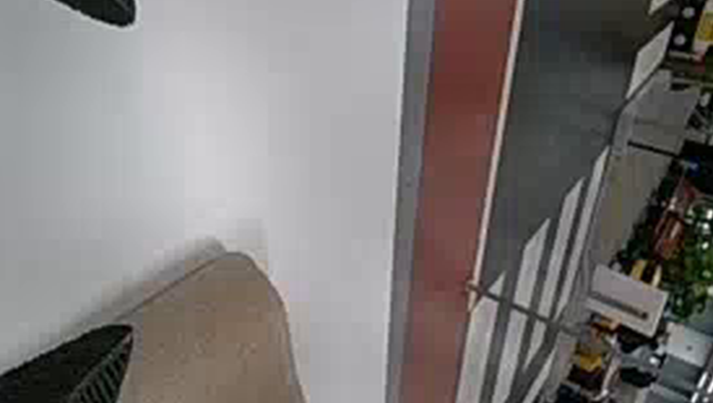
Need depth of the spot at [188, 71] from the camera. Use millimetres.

Roughly 328 mm from the viewpoint.

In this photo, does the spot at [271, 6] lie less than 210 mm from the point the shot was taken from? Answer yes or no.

No

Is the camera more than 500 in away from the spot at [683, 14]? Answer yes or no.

No

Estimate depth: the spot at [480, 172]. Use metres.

I'd say 3.19 m.

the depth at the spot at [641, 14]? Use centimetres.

556 cm from the camera.

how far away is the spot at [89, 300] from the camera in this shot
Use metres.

0.33 m from the camera.

